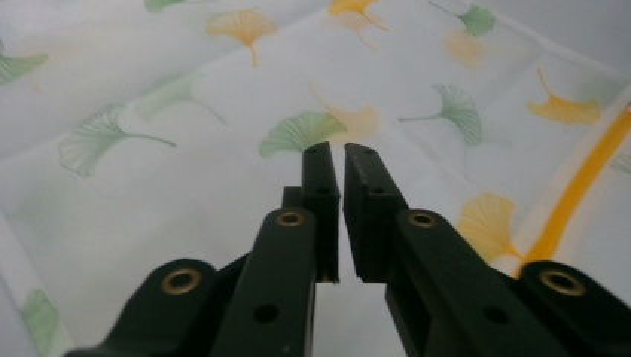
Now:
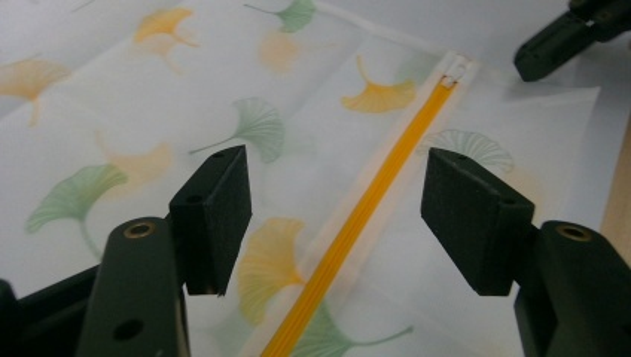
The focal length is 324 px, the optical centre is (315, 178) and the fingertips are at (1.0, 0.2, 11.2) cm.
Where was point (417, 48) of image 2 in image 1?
[597, 72]
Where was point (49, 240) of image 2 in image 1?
[282, 166]
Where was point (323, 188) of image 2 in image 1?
[525, 178]
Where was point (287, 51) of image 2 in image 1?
[473, 51]
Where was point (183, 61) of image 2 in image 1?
[377, 41]
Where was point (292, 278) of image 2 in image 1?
[508, 250]
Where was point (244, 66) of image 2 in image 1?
[436, 56]
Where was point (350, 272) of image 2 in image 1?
[563, 257]
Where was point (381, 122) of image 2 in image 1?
[570, 132]
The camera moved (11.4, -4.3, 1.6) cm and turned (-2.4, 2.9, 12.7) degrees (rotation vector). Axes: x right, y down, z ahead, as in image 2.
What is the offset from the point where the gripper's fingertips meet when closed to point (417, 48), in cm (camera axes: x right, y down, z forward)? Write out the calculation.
Match in image 1: (597, 72)
Lens distortion: small
With the camera's turn undone = (597, 72) rotated by (2.4, -2.9, -12.7) degrees = (544, 5)
Disparity in x = 544 − 417 = 127 px
Pixels from centre = 544 − 315 = 229 px
Depth = (focal length × move right − pixels from centre × move ahead) ÷ disparity = (324 × 11.4 − 229 × 1.6) ÷ 127 = (3693.6 − 366.4) ÷ 127 = 3327.2 ÷ 127 = 26.2 cm
Right of the camera = (x − centre x) × depth ÷ focal length = (417 − 315) × 26.2 ÷ 324 = 8.2 cm
Down from the camera = (y − centre y) × depth ÷ focal length = (48 − 178) × 26.2 ÷ 324 = -10.5 cm
From the fingertips = (right, down, depth) − fingertips = (8.2, -10.5, 26.2) − (1.0, 0.2, 11.2) = (7.2, -10.7, 15.0) cm
Is that point where the fingertips would close? no
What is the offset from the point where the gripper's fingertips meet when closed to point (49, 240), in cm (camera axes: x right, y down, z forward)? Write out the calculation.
Match in image 1: (282, 166)
Lens distortion: small
With the camera's turn undone = (282, 166) rotated by (2.4, -2.9, -12.7) degrees = (262, 162)
Disparity in x = 262 − 49 = 213 px
Pixels from centre = 262 − 315 = -53 px
Depth = (focal length × move right − pixels from centre × move ahead) ÷ disparity = (324 × 11.4 − (-53) × 1.6) ÷ 213 = (3693.6 − (-84.8)) ÷ 213 = 3778.4 ÷ 213 = 17.7 cm
Right of the camera ≈ -14.7 cm
Down from the camera ≈ 3.4 cm
From the fingertips = (right, down, depth) − fingertips = (-14.7, 3.4, 17.7) − (1.0, 0.2, 11.2) = (-15.7, 3.2, 6.5) cm
Is that point where the fingertips would close? no
